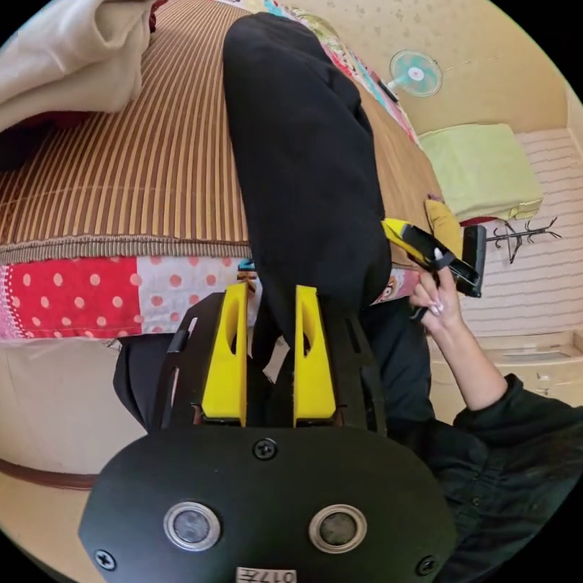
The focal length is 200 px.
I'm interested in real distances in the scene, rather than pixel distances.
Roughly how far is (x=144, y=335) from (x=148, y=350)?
1.6 cm

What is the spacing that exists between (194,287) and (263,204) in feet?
0.33

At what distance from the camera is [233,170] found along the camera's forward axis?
176mm

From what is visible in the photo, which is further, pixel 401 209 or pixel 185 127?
pixel 401 209

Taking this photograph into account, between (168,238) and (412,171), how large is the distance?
0.97 meters

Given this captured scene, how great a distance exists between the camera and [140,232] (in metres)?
0.12

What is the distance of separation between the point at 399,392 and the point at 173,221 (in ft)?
1.81

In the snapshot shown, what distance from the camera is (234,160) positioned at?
0.586ft

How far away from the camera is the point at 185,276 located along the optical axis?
0.15 m

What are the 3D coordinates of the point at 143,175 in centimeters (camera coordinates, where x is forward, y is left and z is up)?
(12.1, 11.9, 9.5)

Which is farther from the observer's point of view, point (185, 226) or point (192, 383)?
point (185, 226)

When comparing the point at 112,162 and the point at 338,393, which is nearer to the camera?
the point at 338,393

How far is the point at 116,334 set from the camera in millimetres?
127

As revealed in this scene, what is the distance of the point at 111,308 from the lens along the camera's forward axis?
115 mm

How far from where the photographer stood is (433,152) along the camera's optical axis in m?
1.59

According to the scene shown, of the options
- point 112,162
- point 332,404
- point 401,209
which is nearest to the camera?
point 332,404

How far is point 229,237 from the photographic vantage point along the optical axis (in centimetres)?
16.5

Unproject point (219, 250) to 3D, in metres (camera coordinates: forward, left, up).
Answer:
(0.161, 0.059, 0.034)

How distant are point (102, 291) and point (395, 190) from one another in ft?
2.13

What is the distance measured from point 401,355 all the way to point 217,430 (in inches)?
20.72

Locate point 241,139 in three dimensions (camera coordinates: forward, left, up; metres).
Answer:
(0.177, 0.050, 0.162)

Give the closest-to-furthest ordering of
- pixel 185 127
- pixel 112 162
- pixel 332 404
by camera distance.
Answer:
1. pixel 332 404
2. pixel 112 162
3. pixel 185 127

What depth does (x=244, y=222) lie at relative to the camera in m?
0.18
